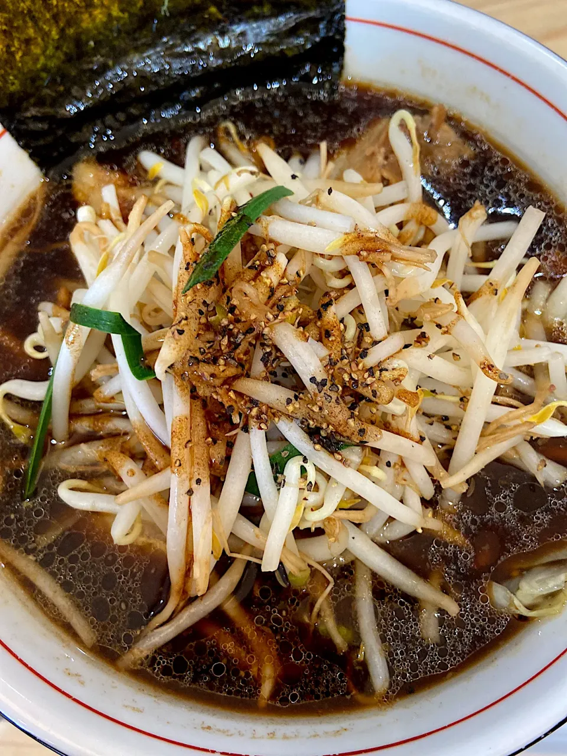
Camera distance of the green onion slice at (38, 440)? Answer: 23.2 centimetres
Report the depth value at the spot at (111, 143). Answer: 27.6 centimetres
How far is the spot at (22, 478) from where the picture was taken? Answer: 23.7 centimetres
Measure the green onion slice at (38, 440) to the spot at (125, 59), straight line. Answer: 12.5 centimetres
